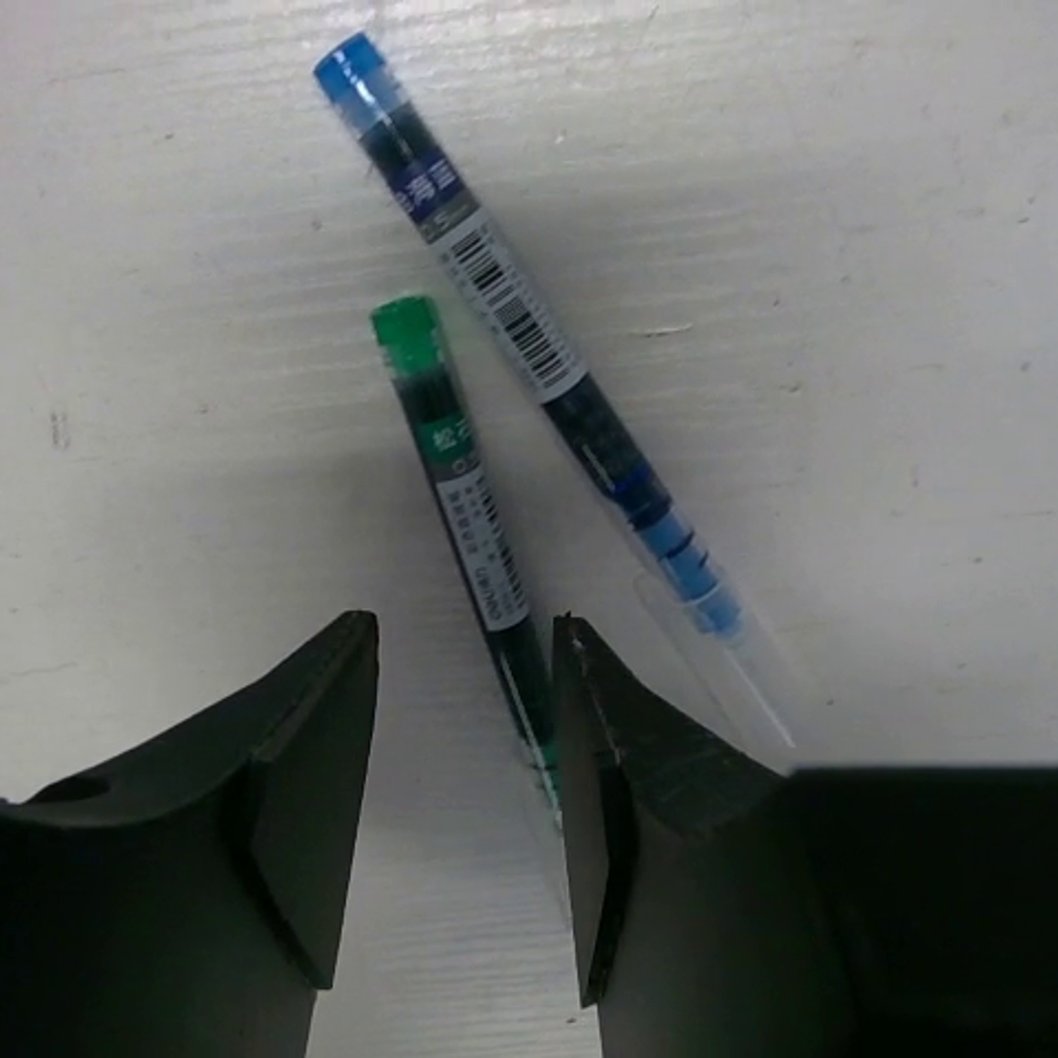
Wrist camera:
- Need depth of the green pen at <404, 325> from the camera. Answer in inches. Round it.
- About 5 inches.
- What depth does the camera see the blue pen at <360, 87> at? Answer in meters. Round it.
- 0.12 meters from the camera.
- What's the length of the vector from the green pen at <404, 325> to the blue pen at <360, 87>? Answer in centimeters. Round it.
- 3 centimeters
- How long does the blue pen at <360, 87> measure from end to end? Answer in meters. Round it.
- That's around 0.12 meters.
